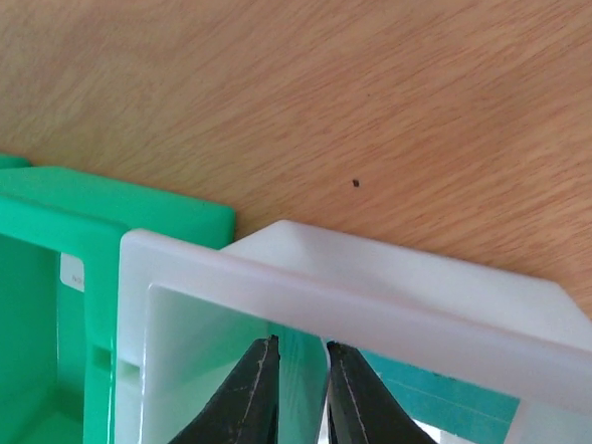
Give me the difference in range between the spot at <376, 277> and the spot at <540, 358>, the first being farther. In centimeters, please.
Along the optical axis, the spot at <376, 277> lies beyond the spot at <540, 358> by 4.2cm.
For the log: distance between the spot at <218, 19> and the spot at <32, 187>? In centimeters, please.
distance from the spot at <218, 19> to the spot at <32, 187> is roughly 9.5cm
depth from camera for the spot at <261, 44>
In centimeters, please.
Relative to the camera, the spot at <261, 44> sits at a depth of 14.9cm.
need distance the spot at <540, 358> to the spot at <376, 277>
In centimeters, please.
Measured in 3D, the distance from the spot at <540, 358> to the spot at <376, 277> is 4.7cm.
